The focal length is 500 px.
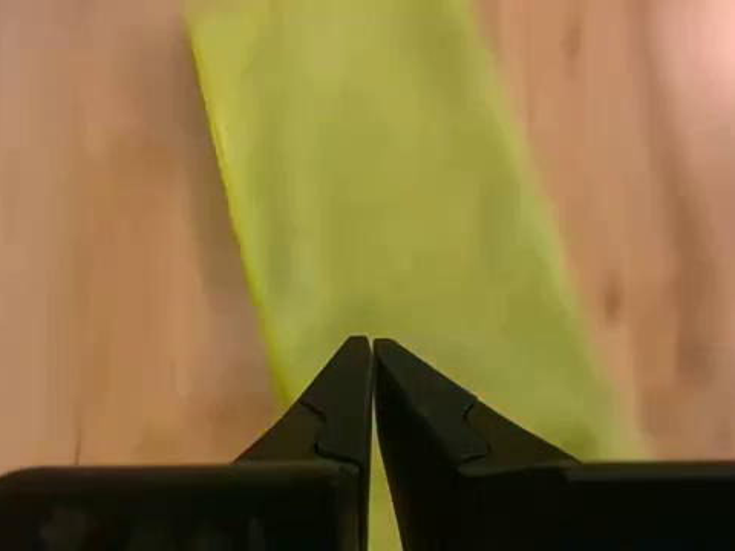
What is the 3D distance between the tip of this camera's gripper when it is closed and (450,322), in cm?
14.0

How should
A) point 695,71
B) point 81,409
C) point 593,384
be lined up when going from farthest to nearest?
1. point 695,71
2. point 593,384
3. point 81,409

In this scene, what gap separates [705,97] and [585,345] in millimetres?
155

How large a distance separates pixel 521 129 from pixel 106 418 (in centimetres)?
24.9

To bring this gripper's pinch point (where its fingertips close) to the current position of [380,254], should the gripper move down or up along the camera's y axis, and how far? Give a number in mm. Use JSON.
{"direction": "up", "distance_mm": 29}

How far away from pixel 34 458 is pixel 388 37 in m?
0.268

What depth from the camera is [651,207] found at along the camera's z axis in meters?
0.267

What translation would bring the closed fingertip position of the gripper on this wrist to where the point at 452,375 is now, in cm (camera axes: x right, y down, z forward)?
(3.7, 2.9, 13.2)

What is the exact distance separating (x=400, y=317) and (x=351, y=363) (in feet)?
0.500

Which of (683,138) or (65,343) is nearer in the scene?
(65,343)

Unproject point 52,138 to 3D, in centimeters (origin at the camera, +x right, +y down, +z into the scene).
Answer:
(-15.6, -6.8, 23.6)

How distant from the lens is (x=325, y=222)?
0.806ft

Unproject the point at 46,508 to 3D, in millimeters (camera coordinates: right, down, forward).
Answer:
(-23, 17, 34)

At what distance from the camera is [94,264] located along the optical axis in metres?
0.229

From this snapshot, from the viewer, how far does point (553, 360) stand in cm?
24.8

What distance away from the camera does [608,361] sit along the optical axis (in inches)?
9.90

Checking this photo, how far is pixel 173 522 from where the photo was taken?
0.036 m

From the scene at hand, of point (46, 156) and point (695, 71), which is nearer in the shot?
point (46, 156)

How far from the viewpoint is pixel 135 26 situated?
25.0 centimetres

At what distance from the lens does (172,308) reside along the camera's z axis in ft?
0.757

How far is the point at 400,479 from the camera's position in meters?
0.084

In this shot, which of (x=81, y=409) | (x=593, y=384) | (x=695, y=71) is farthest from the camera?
(x=695, y=71)

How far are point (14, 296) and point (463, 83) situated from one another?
0.808ft

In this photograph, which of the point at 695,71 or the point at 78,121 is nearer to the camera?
the point at 78,121

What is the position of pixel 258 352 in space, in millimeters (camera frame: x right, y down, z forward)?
(-52, 36, 232)

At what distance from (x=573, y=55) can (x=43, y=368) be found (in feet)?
1.023

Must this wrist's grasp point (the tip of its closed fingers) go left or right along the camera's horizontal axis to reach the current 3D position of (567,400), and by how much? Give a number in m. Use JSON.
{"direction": "right", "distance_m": 0.092}
